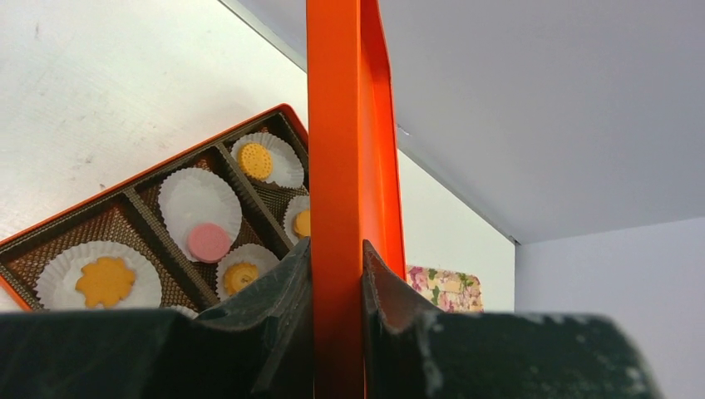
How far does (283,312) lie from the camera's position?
77 millimetres

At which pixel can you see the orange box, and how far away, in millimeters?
(51, 229), 284 millimeters

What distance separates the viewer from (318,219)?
9.9 centimetres

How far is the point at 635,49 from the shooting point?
44.1 cm

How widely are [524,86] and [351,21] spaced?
20.53 inches

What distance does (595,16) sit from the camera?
1.381 ft

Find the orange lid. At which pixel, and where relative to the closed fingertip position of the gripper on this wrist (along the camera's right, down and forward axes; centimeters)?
(345, 125), offset (0.4, -3.8, -5.4)

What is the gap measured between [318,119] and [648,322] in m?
0.818

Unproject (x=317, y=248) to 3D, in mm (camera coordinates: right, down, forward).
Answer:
(-9, 12, 100)

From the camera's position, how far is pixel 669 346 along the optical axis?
24.10 inches

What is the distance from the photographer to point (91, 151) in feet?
1.146

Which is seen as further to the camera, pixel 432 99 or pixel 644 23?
pixel 432 99

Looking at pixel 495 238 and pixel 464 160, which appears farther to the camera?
pixel 495 238

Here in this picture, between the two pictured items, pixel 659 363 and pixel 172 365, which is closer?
pixel 172 365

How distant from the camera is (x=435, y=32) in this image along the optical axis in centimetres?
49.3

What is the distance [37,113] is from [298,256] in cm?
36.1

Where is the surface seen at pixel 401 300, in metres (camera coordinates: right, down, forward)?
(0.012, 0.022, 0.083)

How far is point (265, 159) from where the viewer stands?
458 mm

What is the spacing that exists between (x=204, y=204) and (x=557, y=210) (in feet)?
2.312
